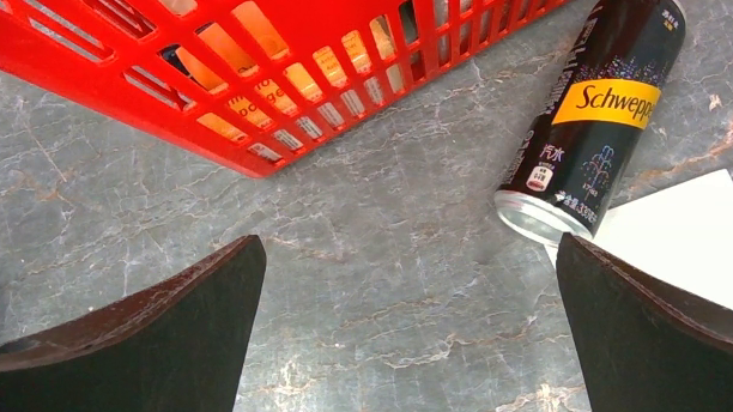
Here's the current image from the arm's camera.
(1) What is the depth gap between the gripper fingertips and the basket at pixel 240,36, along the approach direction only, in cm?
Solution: The gripper's remaining advance to be level with the basket at pixel 240,36 is 8.6 cm.
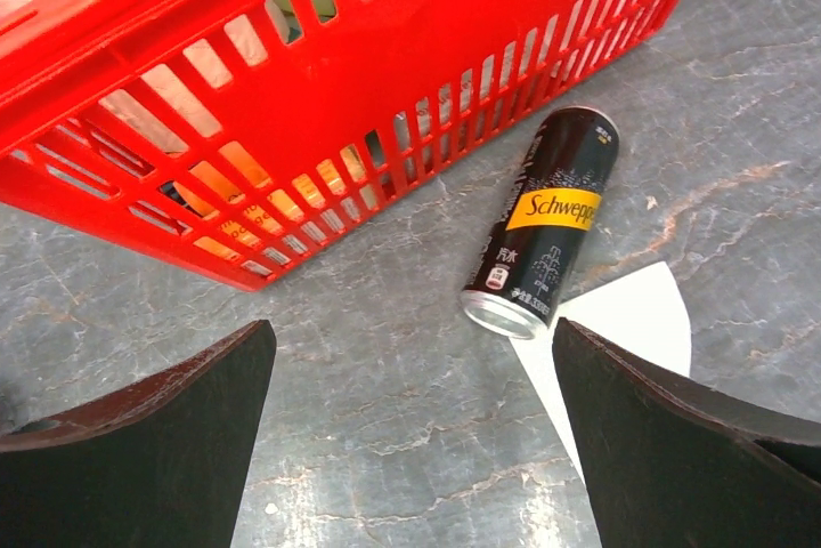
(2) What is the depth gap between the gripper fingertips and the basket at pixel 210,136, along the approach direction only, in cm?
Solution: The gripper's remaining advance to be level with the basket at pixel 210,136 is 8.8 cm.
